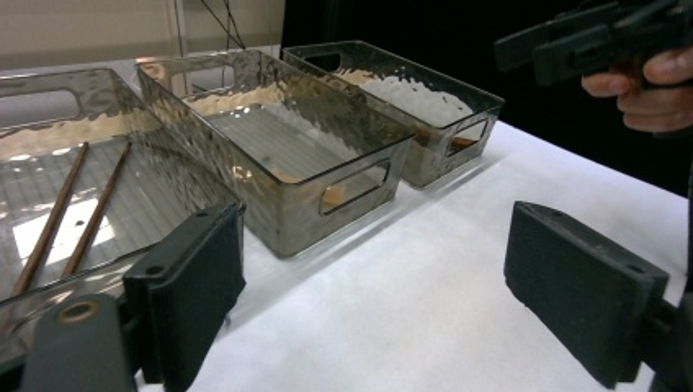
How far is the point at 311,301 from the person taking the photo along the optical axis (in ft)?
0.852

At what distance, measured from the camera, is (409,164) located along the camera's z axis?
0.386 meters

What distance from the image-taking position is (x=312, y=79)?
1.326 ft

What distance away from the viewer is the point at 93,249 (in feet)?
0.868

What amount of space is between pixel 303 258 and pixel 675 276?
35.3 cm

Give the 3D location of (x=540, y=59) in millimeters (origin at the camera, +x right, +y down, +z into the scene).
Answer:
(120, -85, 219)

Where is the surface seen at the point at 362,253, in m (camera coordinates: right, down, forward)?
(0.013, 0.049, 0.304)

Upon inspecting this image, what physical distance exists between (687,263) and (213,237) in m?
0.469

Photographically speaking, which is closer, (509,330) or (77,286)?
(77,286)

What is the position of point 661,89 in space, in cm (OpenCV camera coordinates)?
(22.1, -7.5, 24.7)

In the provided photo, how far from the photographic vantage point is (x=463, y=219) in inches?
14.26

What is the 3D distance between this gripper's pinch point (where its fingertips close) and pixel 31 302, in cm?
15.6

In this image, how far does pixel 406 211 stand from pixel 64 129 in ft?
1.153

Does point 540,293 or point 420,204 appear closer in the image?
point 540,293

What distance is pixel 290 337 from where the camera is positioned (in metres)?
0.235

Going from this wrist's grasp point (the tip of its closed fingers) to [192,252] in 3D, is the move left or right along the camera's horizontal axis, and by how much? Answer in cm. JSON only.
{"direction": "left", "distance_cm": 3.8}

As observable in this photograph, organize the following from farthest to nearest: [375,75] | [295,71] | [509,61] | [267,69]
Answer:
[375,75] → [267,69] → [295,71] → [509,61]

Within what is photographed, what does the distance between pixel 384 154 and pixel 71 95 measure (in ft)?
1.095

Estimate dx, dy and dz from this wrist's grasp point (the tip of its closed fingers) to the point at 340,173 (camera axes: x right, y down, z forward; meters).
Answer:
(-0.014, -0.025, 0.158)

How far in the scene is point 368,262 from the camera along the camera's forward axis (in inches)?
11.74

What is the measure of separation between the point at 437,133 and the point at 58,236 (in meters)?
0.332

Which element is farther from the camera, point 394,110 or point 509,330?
point 394,110

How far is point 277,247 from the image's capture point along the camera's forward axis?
0.280m

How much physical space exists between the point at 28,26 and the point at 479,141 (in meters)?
1.311

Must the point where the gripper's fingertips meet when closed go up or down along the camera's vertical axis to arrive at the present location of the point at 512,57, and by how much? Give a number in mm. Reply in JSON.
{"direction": "up", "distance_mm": 121}

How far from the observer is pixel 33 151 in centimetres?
34.2

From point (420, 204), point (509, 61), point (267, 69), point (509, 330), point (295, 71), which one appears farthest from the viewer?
point (267, 69)
